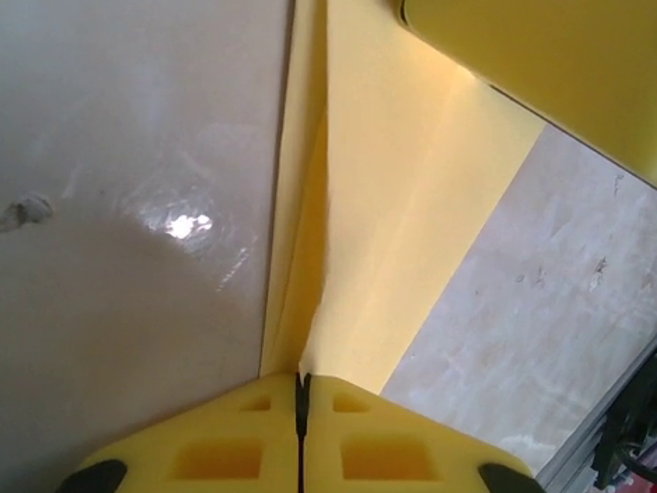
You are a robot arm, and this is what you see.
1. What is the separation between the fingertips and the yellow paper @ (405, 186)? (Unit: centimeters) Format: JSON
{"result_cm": 4.2}
